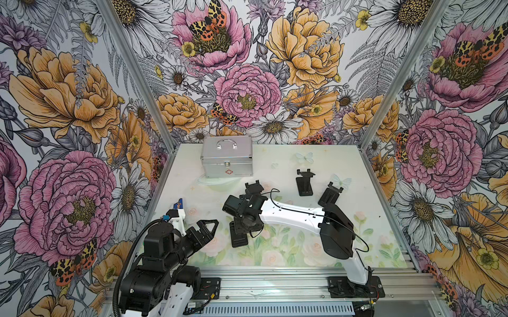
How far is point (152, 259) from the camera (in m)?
0.47
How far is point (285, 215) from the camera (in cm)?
55.2
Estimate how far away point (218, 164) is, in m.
1.00
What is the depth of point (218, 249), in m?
0.85
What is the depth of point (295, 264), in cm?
81.3
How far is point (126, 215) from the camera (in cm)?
85.2
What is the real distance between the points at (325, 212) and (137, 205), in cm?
84.2
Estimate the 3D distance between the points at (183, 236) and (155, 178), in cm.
63.7
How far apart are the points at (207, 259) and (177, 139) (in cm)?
74.9
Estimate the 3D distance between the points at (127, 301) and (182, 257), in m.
0.14
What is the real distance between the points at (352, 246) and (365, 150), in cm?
89.5
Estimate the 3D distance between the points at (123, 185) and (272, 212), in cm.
66.2
